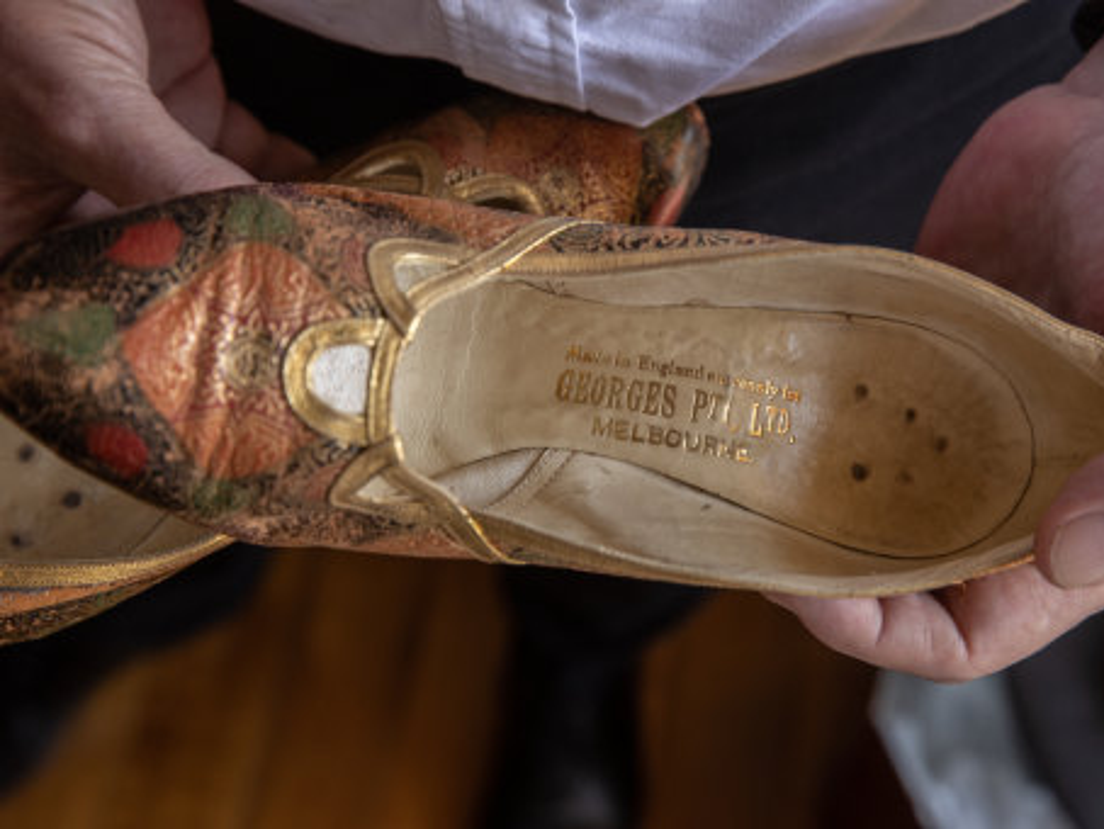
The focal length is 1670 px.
Input: longest dimension the shoe insole seen at (728, 409)
Answer in inches.
Output: 5.4 inches end to end.
Input: how far away is the shoe seen at (536, 161) from the camera in this shot
Answer in inches.
Output: I'd say 15.4 inches.
Input: If I'm looking through this camera, how far away is the shoe insole seen at (728, 409)? Answer in inches.
Output: 14.3 inches, roughly.
